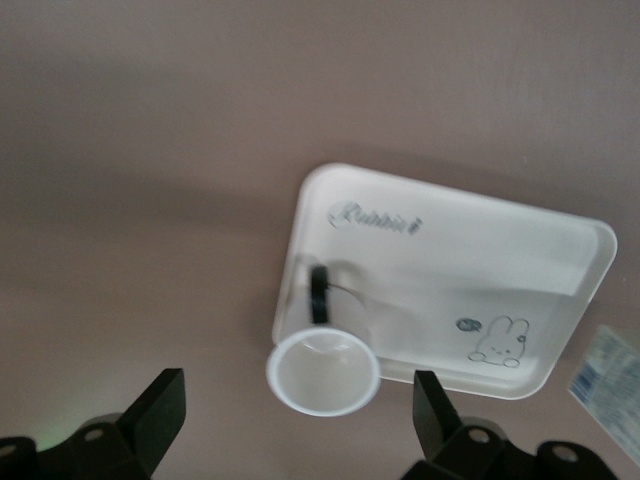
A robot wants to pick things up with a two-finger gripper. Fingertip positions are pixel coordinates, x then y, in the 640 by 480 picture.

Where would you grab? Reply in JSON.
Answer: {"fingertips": [[264, 335], [357, 307]]}

